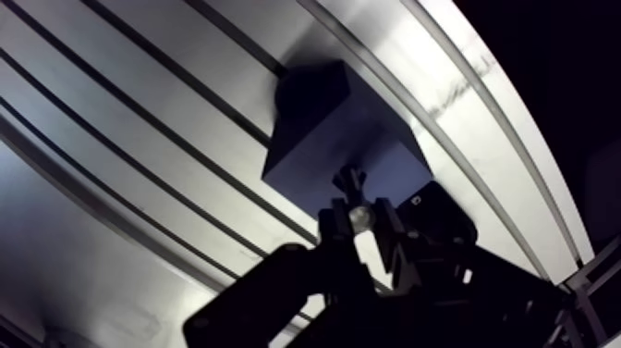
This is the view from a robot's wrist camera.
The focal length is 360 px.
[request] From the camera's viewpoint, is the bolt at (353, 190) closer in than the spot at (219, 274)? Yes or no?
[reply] yes
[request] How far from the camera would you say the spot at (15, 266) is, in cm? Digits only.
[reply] 39.3
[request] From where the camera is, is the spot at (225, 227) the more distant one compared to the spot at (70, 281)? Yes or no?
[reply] no
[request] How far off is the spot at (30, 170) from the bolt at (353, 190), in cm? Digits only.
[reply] 32.2
